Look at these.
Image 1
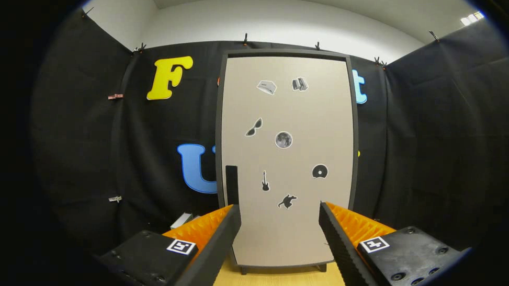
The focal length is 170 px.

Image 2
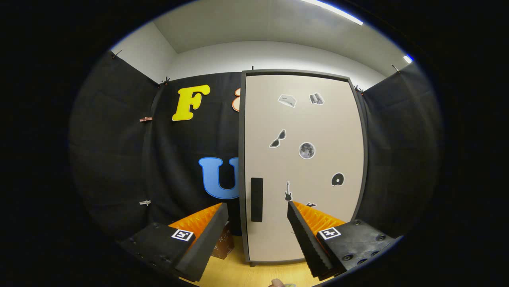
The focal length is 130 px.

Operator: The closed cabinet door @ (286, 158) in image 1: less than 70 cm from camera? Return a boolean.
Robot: True
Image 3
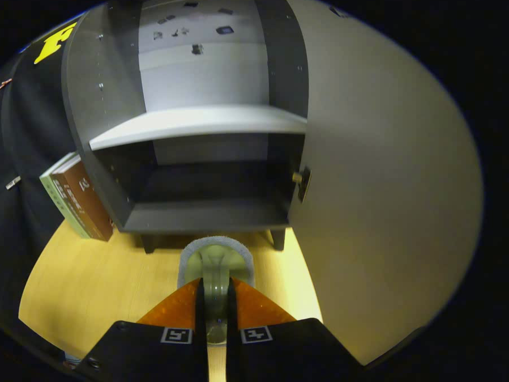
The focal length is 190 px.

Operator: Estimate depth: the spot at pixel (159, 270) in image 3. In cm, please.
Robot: I'd say 32.4 cm.
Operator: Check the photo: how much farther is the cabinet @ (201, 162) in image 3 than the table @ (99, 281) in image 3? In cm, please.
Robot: By about 25.3 cm.
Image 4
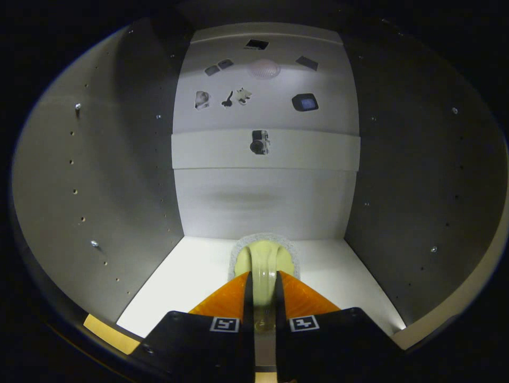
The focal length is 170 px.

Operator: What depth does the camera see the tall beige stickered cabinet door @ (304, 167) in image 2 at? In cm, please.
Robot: The tall beige stickered cabinet door @ (304, 167) in image 2 sits about 31.9 cm away.
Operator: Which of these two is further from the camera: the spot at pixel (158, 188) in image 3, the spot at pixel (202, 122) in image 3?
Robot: I'd go with the spot at pixel (158, 188) in image 3.
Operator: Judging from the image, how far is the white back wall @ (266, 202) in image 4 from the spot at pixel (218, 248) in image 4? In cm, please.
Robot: ~13.1 cm
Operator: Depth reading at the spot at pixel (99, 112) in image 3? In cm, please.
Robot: It's 20.1 cm away.
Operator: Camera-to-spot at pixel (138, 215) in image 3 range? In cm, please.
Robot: Somewhere near 31.4 cm.
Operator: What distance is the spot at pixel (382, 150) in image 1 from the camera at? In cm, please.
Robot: About 96.0 cm.
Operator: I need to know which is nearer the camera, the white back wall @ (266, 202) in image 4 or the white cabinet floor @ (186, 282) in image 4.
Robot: Looks like the white cabinet floor.
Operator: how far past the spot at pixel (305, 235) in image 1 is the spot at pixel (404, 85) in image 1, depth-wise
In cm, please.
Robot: The spot at pixel (404, 85) in image 1 sits 36.7 cm further back.
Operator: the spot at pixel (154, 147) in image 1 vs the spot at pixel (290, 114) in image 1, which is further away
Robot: That's the spot at pixel (154, 147) in image 1.
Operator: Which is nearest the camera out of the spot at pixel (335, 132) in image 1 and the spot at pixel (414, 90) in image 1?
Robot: the spot at pixel (335, 132) in image 1
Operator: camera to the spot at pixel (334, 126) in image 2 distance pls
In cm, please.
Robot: That's 31.5 cm.
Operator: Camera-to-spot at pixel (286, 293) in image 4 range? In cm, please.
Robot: Roughly 9.7 cm.
